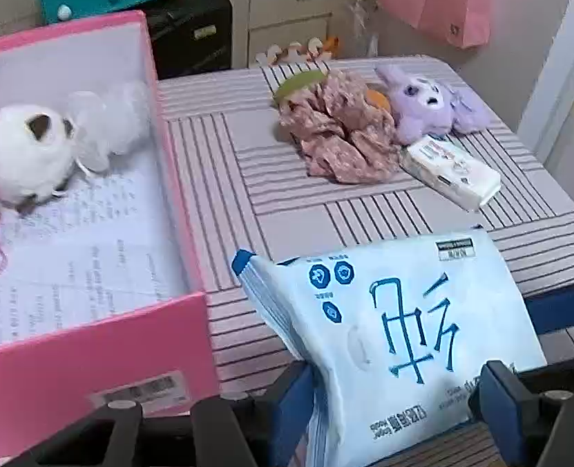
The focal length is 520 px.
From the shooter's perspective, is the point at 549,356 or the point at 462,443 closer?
the point at 462,443

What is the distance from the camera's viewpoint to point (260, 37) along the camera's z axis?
1321mm

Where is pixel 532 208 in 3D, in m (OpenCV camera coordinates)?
(0.212, -0.023, 0.415)

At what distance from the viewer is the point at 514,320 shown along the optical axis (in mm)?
192

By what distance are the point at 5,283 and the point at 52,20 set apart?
0.683 metres

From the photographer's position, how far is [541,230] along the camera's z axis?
39.7 centimetres

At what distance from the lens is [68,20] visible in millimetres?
838

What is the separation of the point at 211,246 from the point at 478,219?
8.41 inches

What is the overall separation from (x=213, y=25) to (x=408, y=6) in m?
0.445

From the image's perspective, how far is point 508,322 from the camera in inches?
7.48

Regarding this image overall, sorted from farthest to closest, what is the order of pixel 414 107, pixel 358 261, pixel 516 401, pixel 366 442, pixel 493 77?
1. pixel 493 77
2. pixel 414 107
3. pixel 358 261
4. pixel 366 442
5. pixel 516 401

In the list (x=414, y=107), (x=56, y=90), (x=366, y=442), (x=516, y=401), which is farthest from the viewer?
(x=414, y=107)

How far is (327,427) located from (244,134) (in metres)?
0.340

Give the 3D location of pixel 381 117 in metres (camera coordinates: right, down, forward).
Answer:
(0.079, -0.100, 0.429)

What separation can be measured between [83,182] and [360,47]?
1093 mm

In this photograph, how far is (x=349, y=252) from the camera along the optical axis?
0.582ft

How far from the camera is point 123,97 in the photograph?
0.395 m

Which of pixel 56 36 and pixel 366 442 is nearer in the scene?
pixel 366 442

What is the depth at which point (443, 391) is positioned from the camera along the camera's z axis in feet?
0.562

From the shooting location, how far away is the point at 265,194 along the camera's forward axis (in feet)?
1.335

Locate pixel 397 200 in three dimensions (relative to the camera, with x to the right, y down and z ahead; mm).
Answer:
(89, -27, 411)

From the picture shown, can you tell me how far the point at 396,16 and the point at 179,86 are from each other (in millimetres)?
897
